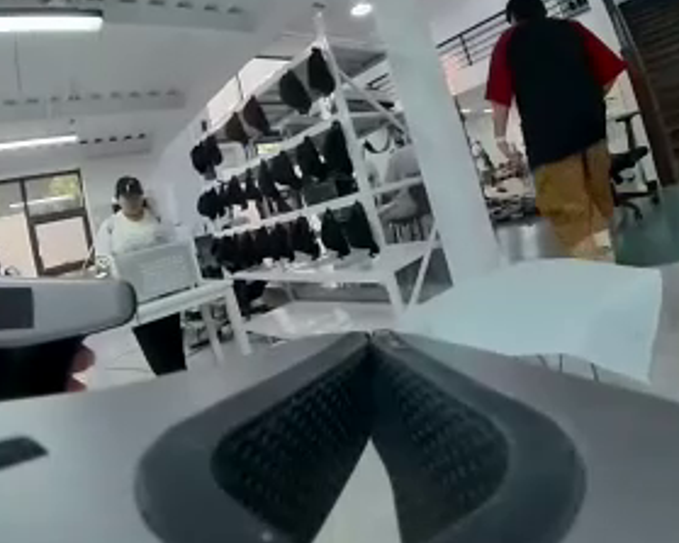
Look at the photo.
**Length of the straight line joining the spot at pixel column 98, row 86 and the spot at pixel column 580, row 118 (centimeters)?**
445.0 cm

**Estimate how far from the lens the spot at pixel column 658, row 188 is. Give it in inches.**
96.5 in

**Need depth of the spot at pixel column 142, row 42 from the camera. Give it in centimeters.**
274.2 cm

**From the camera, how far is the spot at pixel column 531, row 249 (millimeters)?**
2515 mm

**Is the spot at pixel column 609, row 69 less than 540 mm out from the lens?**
no

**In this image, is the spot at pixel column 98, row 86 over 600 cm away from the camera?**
no

